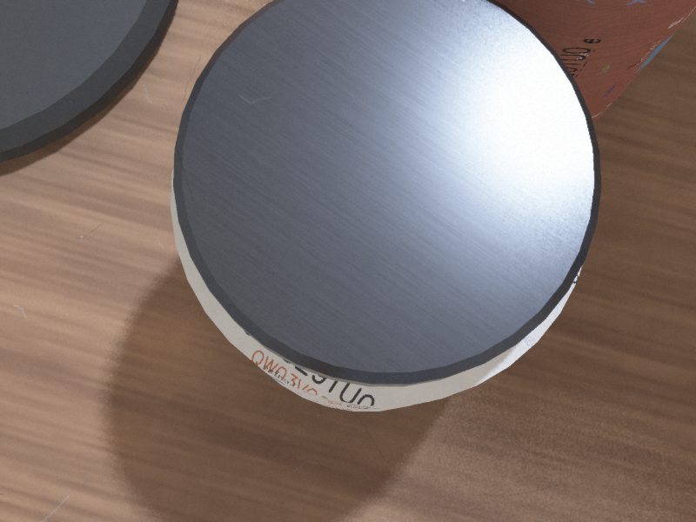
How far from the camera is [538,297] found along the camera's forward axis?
16.6 centimetres

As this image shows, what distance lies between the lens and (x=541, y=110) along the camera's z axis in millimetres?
173

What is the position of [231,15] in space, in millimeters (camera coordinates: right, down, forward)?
(-38, -81, 298)

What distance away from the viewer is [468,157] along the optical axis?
0.17 meters

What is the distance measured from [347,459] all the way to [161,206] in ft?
0.32

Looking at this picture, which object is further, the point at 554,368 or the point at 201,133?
the point at 554,368

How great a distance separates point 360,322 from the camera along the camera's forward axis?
0.540ft

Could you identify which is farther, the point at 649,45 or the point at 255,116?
the point at 649,45

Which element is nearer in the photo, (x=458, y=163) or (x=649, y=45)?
(x=458, y=163)

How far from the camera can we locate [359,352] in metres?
0.16

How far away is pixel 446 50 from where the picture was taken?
0.572 ft

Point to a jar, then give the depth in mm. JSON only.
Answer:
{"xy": [384, 195], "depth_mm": 169}

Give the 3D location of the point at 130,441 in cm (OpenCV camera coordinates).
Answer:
(-6.6, 5.5, 27.3)

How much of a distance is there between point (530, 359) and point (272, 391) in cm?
8.0

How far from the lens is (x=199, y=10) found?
0.30 m

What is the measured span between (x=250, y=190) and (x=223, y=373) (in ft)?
0.39

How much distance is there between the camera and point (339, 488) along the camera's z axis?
0.891 ft

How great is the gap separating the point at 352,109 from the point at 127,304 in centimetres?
13.6
